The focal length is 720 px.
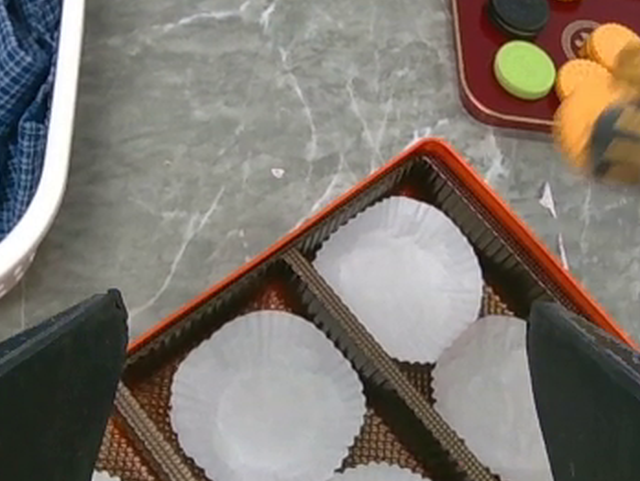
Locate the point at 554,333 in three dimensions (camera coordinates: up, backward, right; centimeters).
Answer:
(-1.7, -12.7, 4.2)

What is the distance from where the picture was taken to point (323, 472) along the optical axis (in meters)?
0.344

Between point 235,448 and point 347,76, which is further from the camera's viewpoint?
point 347,76

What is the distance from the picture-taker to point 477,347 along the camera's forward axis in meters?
0.396

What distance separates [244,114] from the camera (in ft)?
1.457

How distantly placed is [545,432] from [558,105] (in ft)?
1.311

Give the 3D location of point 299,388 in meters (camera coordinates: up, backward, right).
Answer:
(-0.075, -0.369, -0.010)

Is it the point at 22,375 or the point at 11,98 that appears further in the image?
the point at 11,98

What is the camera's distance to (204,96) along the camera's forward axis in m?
0.444

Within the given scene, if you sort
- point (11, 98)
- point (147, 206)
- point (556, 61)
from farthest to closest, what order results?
point (556, 61) > point (147, 206) > point (11, 98)

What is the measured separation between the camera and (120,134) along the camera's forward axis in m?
0.421

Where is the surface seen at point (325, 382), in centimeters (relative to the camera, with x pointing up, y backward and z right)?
(-7.2, -36.7, 0.3)

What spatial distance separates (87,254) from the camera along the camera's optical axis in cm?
38.9

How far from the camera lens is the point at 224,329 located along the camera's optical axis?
367 mm

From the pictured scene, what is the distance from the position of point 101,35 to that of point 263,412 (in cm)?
25.2

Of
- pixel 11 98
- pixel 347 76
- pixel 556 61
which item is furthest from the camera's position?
pixel 556 61

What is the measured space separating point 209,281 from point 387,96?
0.571 ft

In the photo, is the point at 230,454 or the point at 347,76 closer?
the point at 230,454

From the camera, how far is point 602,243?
0.457m

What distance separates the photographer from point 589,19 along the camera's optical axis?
0.534 m

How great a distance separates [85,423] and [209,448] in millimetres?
227

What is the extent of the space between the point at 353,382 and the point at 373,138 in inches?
6.52

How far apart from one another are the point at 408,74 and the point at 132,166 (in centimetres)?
19.2
